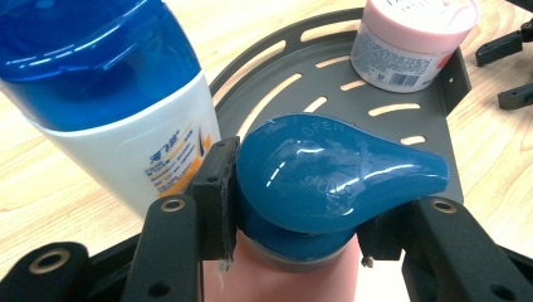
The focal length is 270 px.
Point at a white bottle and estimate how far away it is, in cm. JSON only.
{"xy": [104, 84], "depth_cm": 6.7}
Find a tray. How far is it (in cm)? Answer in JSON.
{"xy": [291, 76], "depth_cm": 28.8}
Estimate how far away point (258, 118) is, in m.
0.257
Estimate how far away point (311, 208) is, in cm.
7.1
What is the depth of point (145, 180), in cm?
9.7
